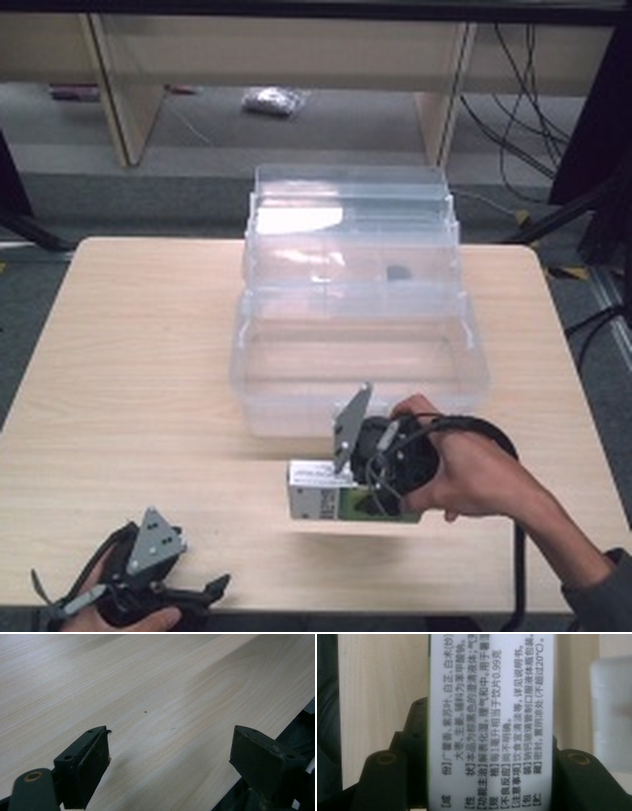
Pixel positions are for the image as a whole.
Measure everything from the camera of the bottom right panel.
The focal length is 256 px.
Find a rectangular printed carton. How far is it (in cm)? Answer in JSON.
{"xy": [488, 700], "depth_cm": 6.2}
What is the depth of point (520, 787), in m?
0.064
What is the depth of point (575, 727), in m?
0.214
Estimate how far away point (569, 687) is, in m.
0.213
